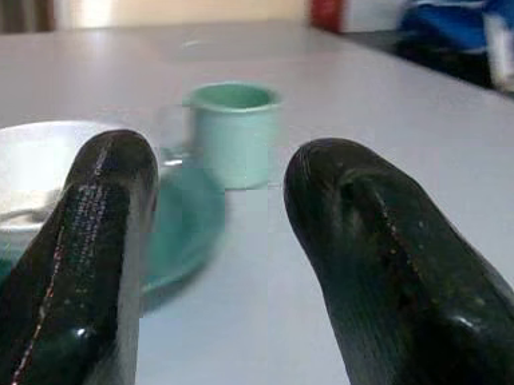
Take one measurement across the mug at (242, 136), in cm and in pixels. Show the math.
True size ≈ 6.9 cm
Edge pixels: (191, 130), (273, 141)
Size in pixels = √((273 − 191)² + (141 − 130)²) = 83 px
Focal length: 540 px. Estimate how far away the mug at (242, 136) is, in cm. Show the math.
Distance = focal length × true size ÷ size in pixels = 540 × 6.9 ÷ 83 = 44.9 cm
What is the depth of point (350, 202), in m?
0.077
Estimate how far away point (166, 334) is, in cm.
29.5
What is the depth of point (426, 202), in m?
0.073
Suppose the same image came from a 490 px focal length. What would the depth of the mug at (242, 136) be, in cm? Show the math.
Distance = focal length × true size ÷ size in pixels = 490 × 6.9 ÷ 83 = 40.7 cm
